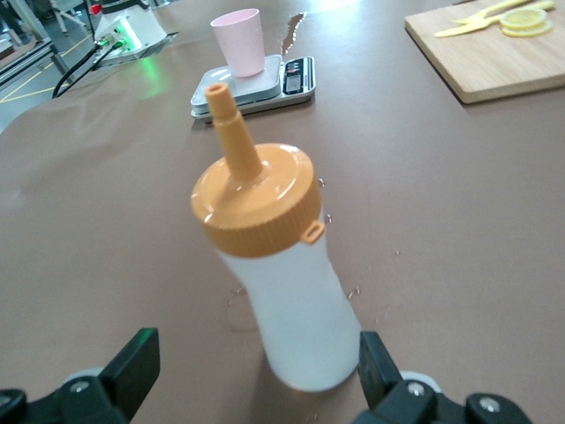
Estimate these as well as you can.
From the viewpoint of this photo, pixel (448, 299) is 24.8 centimetres away.
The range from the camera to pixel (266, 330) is 19.0 centimetres.
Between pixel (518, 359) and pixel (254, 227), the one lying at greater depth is pixel (518, 359).
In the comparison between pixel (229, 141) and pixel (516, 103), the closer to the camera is pixel (229, 141).
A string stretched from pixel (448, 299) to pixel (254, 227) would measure 19.0 centimetres.
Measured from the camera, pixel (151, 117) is 62.7 centimetres away.
